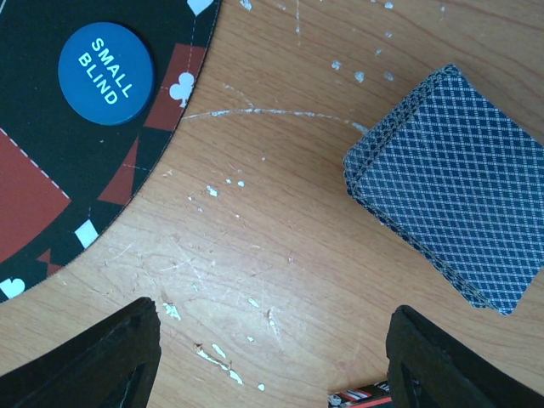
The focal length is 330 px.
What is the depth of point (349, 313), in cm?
17.6
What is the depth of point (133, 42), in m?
0.159
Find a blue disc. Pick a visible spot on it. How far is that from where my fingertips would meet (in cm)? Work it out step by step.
Where the fingertips would meet: pixel (276, 315), depth ≈ 9.6 cm
Blue disc: pixel (106, 80), depth ≈ 16.2 cm
Ahead = object depth - fingertip depth = 16.2 - 9.6 = 6.6 cm
Right of the fingertips ≈ -8.3 cm
Down from the fingertips ≈ -9.3 cm
Straight-line distance = sqrt(ahead^2 + right^2 + down^2) = sqrt(6.6^2 + (-8.3)^2 + (-9.3)^2) = 14.1 cm
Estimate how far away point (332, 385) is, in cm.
18.3
